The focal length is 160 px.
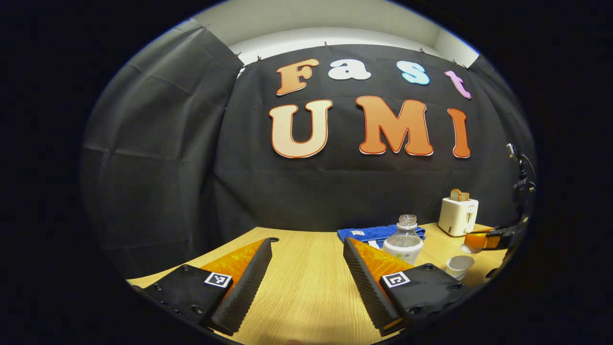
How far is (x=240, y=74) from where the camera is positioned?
0.819 meters

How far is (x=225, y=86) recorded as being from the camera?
761 mm

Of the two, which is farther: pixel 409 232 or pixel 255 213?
pixel 255 213

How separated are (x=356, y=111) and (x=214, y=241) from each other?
1035mm

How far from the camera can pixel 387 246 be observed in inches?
6.75

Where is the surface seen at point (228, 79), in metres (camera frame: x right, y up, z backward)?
(-0.552, 0.762, -0.771)

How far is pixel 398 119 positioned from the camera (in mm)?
570

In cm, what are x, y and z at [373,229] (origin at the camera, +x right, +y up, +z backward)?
(28.5, -26.3, -57.6)

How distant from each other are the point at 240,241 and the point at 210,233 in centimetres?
30.7

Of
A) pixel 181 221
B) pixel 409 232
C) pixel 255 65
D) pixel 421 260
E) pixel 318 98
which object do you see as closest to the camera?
pixel 409 232

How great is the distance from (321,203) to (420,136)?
0.577 meters

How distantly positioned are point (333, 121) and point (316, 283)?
67.0cm

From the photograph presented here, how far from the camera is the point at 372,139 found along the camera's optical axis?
0.601 meters

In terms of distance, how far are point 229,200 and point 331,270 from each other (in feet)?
2.039

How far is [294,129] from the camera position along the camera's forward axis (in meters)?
0.687

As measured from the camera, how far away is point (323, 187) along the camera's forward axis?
2.079ft

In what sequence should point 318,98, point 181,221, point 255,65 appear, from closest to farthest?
point 181,221, point 318,98, point 255,65

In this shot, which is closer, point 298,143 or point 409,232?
point 409,232

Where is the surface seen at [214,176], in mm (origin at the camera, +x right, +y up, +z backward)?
(-498, -8, -725)

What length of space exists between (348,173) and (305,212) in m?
0.263

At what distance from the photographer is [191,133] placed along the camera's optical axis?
568 millimetres

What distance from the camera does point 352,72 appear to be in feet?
2.085

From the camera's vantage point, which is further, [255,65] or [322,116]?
[255,65]
